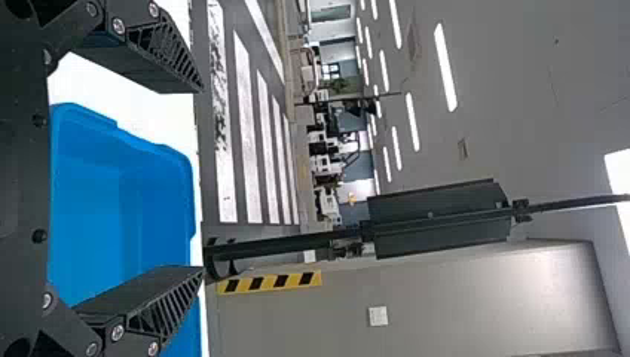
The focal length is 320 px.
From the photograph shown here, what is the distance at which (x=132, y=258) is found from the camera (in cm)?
43.5

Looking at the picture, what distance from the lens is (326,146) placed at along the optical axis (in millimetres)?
8737

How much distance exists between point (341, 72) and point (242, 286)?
662.1cm

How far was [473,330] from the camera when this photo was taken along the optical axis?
2.22 meters

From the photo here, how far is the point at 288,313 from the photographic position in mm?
2360

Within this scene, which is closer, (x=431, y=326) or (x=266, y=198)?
(x=431, y=326)

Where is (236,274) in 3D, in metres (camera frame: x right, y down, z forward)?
(-0.725, 0.850, 2.811)

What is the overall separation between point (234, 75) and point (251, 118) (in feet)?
2.10

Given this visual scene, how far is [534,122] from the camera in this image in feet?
9.02

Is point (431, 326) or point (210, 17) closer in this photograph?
point (431, 326)

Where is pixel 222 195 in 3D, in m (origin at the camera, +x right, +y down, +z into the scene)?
(-0.845, 0.160, 2.785)

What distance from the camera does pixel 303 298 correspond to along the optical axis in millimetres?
2366

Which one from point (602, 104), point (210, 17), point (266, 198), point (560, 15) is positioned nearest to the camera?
point (602, 104)

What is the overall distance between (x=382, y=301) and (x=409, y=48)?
5.13 m

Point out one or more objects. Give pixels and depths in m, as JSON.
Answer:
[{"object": "bin", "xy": [152, 208], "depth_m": 0.461}]

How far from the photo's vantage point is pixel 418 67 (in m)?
5.94

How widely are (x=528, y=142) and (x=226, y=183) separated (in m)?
2.75

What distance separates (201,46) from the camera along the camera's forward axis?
269.9 centimetres
